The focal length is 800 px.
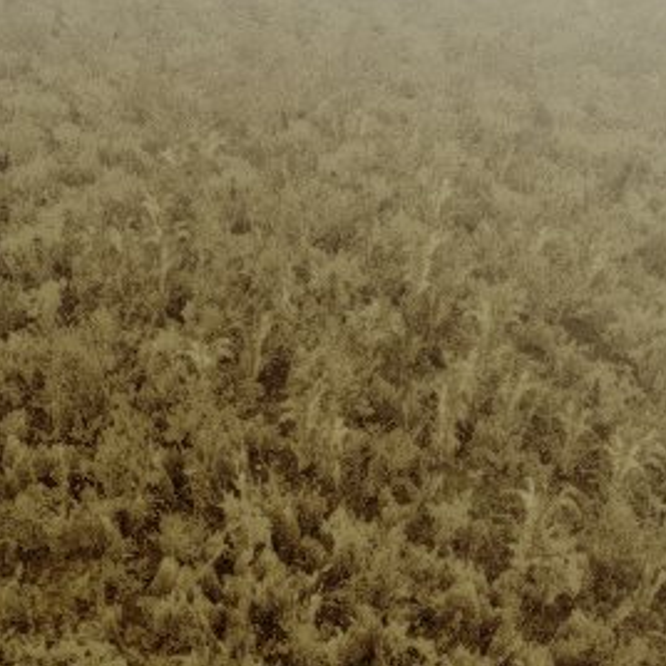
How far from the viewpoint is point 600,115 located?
10.5m

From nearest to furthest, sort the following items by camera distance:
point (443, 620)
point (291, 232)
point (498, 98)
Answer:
1. point (443, 620)
2. point (291, 232)
3. point (498, 98)

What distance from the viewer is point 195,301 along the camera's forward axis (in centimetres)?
691

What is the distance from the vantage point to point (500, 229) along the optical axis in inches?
321

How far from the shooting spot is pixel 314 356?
6.22 m

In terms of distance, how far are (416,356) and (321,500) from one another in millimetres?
1493

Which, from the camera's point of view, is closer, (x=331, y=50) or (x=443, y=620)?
(x=443, y=620)

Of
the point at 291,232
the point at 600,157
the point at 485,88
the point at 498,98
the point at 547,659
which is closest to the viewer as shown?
the point at 547,659

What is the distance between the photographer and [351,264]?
7172mm

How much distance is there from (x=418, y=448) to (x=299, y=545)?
108cm

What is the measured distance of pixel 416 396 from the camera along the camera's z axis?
6.29 m

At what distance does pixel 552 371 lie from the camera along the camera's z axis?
7.10m

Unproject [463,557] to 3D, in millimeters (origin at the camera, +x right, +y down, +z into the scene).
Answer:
(728, 1269, 5174)

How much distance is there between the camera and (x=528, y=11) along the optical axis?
1295 cm

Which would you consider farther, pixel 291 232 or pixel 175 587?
pixel 291 232

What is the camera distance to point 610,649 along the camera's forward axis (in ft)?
16.3

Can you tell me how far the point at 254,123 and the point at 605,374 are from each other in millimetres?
5036

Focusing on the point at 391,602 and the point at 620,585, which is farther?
the point at 620,585

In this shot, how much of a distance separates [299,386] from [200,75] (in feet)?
20.9

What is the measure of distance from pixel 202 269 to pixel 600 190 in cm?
502

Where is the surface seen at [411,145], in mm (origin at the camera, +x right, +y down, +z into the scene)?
(861, -2131, 8877)

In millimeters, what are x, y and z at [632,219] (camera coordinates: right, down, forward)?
(2898, -1180, 8242)

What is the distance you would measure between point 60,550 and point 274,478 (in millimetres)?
1468
